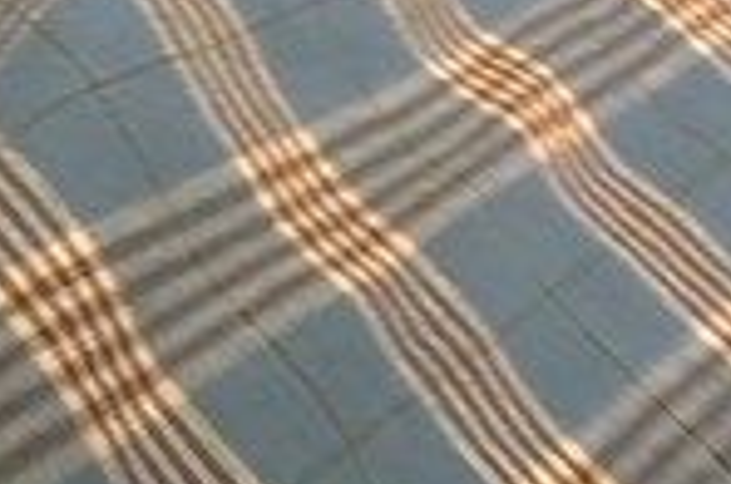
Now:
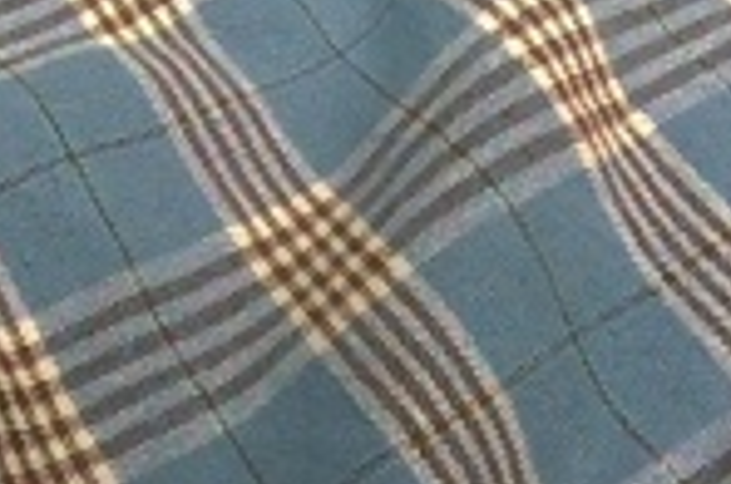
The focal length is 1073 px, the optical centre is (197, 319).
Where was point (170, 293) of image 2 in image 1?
out of view
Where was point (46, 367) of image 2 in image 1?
out of view
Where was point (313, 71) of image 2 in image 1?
out of view
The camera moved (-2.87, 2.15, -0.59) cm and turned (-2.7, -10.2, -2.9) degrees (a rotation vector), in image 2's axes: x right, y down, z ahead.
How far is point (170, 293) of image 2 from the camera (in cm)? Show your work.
Match in image 1: out of view, so can't triangulate
Depth by eye ≈ 10.3 cm
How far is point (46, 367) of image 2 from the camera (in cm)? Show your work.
Match in image 1: out of view, so can't triangulate
Depth by eye ≈ 10.0 cm
